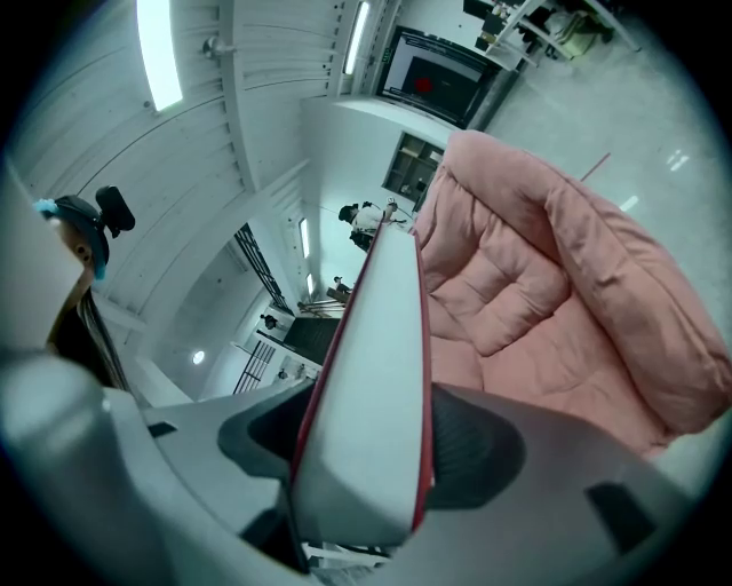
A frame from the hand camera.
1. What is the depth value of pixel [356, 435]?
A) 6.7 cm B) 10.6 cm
A
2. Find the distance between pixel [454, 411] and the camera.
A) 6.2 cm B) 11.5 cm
A
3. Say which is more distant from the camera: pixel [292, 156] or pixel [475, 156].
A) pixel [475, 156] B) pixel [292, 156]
B
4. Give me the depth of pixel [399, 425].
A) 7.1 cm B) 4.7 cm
A
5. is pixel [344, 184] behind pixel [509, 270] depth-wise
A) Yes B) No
A
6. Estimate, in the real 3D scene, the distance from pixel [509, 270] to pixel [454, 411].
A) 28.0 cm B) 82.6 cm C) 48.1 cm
C
